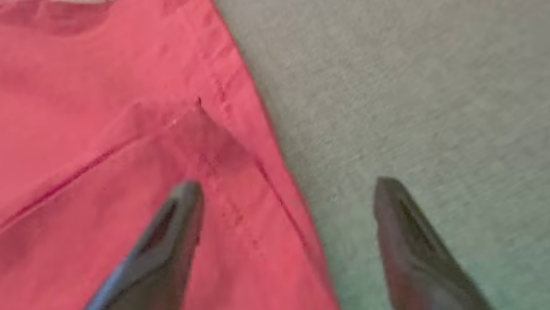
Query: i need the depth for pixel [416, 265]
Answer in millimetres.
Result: 83
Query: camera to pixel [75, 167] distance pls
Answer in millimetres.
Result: 145
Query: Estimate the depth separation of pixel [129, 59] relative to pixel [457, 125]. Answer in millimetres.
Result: 56
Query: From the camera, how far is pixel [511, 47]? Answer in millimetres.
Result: 164
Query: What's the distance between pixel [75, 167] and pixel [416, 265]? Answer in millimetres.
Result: 111
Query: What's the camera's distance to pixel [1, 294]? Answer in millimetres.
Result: 137
